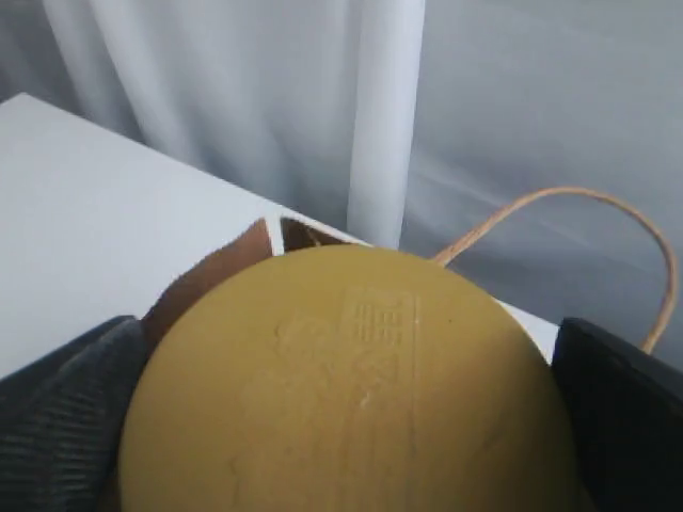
camera to the point at [498, 186] distance pls
(A) 59cm (B) 198cm (C) 364cm (D) 108cm
(A)
Can you tell if the point at [30, 20] is more than 160cm away from the camera?
(A) No (B) Yes
(A)
Next: the point at [118, 355] or the point at [652, 235], which is closer to the camera?
(A) the point at [118, 355] (B) the point at [652, 235]
(A)
Between the point at [652, 235] and the point at [499, 400], what's the distance?
(A) 14cm (B) 27cm (C) 52cm (D) 7cm
(C)
how far the point at [30, 20] from the point at [38, 280]
(A) 44cm (B) 98cm
(A)
Could you estimate how far the point at [499, 400] is from the camera?
(A) 5cm (B) 8cm
(B)
What is the distance between the camera and the point at [550, 390]?
(A) 37cm (B) 9cm (C) 75cm (D) 18cm
(B)
Please tell me the depth of the point at [38, 280] as seen from the camera.
(A) 29cm (B) 8cm (C) 55cm (D) 15cm
(C)
